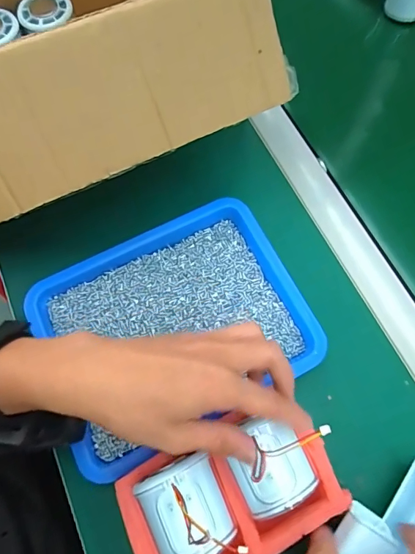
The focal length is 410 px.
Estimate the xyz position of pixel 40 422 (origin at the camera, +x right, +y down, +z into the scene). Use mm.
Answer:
(-112, 97, 295)

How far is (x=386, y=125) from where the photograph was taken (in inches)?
31.97

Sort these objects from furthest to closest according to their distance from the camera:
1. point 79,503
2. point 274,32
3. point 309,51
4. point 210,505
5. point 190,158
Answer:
point 309,51
point 190,158
point 79,503
point 274,32
point 210,505

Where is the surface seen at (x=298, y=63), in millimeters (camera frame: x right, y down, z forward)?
(152, -348, 632)

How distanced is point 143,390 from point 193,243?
0.604 ft

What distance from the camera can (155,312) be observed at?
37.4cm

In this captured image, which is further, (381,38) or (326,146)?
(326,146)

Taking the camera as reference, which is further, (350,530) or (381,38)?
(381,38)

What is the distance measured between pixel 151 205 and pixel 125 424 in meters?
0.25

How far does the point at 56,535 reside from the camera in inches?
14.40

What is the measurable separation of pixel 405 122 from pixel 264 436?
0.76m

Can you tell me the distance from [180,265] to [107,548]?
23.3 cm

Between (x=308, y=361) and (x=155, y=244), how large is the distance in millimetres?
173

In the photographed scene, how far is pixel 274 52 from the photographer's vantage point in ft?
1.05

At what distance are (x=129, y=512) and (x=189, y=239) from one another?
22.4 cm

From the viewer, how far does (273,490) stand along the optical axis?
10.95 inches

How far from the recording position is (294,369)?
34.0cm

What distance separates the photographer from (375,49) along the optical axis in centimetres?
58.0

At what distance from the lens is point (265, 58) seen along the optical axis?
1.049 feet

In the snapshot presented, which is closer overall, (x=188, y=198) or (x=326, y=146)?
(x=188, y=198)

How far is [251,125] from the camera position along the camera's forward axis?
15.04 inches

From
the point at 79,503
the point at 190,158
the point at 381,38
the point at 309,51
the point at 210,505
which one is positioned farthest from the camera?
the point at 309,51

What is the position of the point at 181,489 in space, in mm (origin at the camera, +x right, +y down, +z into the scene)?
(-15, 135, 278)
